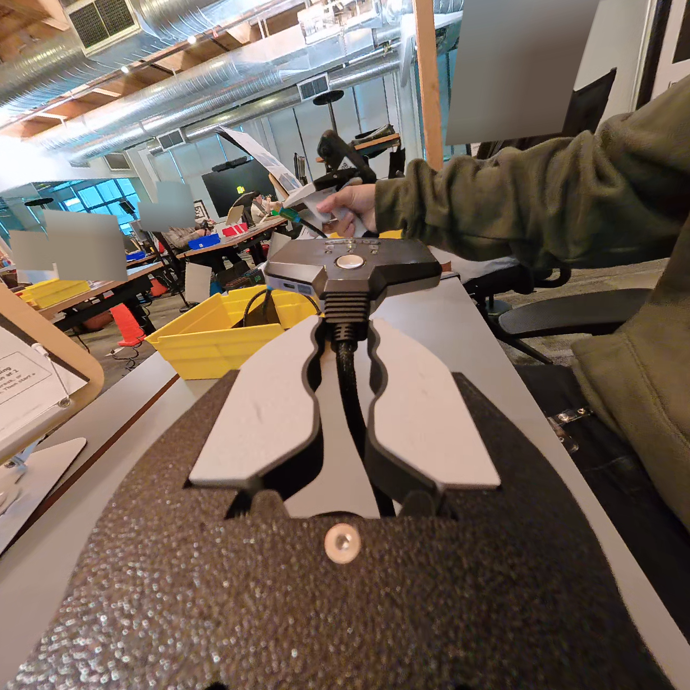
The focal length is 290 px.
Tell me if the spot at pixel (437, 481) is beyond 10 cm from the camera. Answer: no
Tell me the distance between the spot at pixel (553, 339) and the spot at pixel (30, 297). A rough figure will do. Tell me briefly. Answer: It's about 264 cm.
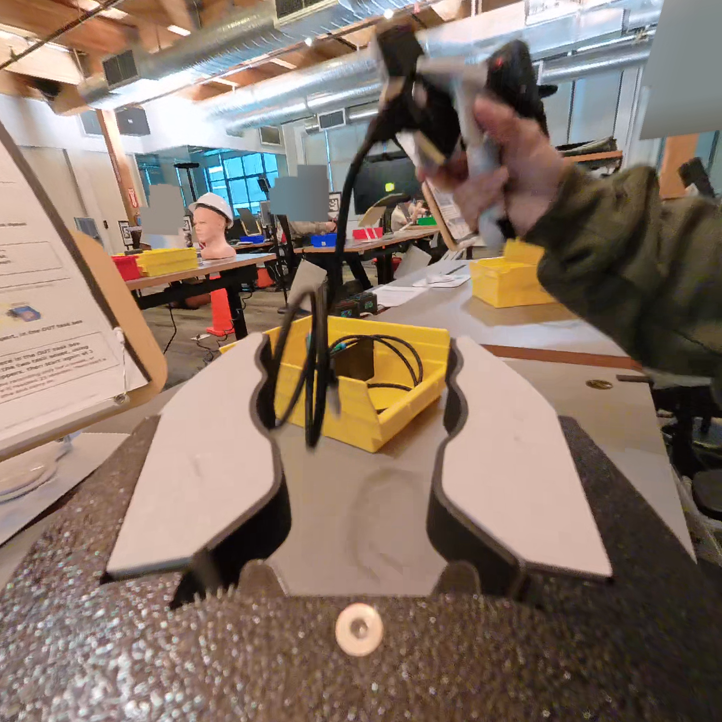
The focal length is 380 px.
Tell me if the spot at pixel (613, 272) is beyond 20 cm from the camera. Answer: yes
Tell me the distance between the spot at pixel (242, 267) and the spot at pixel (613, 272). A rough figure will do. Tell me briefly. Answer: It's about 228 cm.
